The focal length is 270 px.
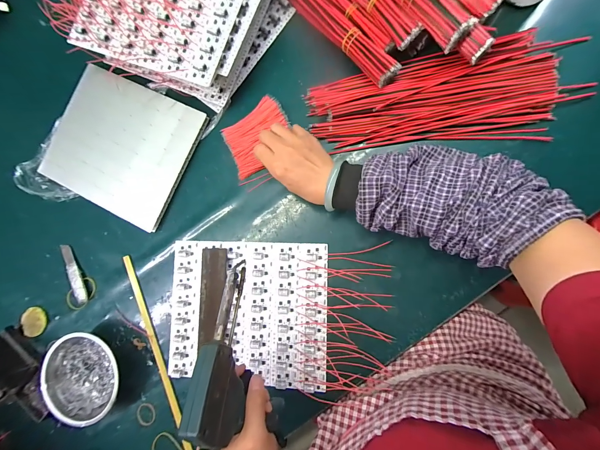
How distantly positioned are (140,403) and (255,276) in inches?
11.10

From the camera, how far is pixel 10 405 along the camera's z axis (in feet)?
1.58

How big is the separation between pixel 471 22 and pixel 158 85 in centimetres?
45.2

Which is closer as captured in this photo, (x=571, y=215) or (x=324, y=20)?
(x=571, y=215)

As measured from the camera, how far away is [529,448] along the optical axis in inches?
7.08

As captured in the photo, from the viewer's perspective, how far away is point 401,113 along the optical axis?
0.38 m

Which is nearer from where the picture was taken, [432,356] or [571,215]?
[571,215]

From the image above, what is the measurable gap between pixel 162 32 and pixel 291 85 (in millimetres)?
189

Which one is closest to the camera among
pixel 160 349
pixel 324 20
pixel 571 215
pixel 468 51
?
pixel 571 215

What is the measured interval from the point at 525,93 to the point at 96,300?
720 millimetres

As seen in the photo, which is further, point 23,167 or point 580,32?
point 23,167

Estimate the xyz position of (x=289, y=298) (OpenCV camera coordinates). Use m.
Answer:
(-0.015, 0.108, 0.400)

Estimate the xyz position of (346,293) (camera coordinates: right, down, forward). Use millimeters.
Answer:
(65, 95, 376)

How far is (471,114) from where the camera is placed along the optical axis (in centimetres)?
37.4

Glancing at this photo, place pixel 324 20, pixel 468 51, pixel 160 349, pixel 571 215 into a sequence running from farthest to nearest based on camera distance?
pixel 160 349 → pixel 324 20 → pixel 468 51 → pixel 571 215

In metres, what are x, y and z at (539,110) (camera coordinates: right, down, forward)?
(0.314, -0.150, 0.358)

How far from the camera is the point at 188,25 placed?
365mm

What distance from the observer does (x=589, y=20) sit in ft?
1.22

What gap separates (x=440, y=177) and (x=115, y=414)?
605mm

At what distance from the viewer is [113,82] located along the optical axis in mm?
428

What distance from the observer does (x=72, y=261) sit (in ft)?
1.50

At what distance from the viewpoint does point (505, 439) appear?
191mm

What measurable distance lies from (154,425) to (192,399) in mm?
259
